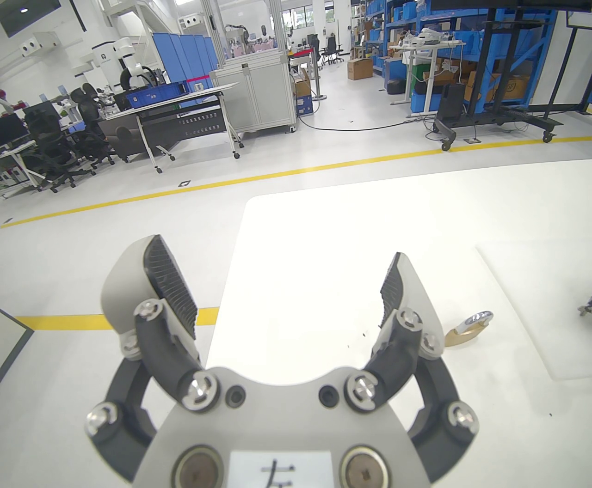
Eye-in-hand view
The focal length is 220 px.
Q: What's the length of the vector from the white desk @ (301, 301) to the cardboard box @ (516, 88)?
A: 3.664 metres
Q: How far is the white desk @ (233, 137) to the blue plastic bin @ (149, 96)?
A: 1.204 metres
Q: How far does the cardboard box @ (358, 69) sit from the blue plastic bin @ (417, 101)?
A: 3.447 metres
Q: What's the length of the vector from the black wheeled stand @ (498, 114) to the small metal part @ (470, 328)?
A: 3.039 metres
